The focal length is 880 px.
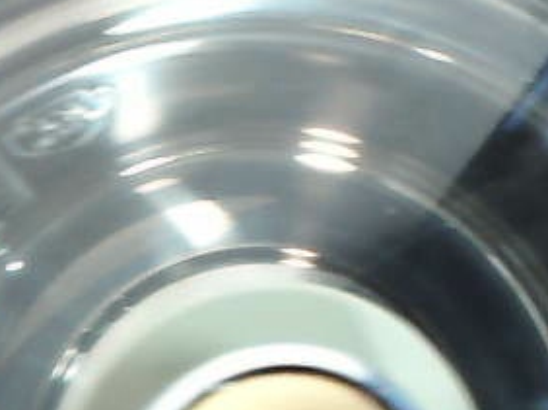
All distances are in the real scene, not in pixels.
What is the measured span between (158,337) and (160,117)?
9.2 centimetres

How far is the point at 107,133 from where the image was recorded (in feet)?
0.689

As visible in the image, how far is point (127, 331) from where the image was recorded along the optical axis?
5.31 inches

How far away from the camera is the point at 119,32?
200 millimetres

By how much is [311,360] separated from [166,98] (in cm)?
10.2

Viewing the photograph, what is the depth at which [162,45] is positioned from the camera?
0.203 metres

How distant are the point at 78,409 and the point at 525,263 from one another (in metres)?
0.122

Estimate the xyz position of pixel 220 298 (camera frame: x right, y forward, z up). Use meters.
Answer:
(-0.008, 0.132, -0.014)

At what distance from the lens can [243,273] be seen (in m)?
0.138

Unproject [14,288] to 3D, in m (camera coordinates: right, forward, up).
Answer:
(-0.063, 0.215, -0.020)

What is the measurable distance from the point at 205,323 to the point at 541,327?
11.2 centimetres

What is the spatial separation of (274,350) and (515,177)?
0.106 meters

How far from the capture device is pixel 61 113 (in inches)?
8.03

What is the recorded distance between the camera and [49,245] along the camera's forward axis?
0.708 feet

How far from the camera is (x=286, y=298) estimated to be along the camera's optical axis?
0.132m

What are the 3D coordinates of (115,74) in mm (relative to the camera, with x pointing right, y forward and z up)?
(-36, 204, 29)

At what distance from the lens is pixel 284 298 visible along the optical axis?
132 mm
